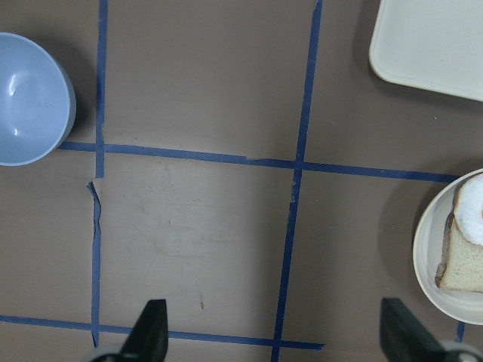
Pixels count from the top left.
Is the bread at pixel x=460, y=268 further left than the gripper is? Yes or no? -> No
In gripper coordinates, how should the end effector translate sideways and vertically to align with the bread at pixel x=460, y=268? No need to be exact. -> 25 centimeters to the right, 8 centimeters down
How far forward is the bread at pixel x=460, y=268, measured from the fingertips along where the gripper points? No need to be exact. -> About 26 centimeters
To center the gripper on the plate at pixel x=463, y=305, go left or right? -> Right
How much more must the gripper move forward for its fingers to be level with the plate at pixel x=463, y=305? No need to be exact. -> About 27 centimeters
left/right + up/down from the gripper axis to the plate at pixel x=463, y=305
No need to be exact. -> 26 centimeters to the right, 13 centimeters down
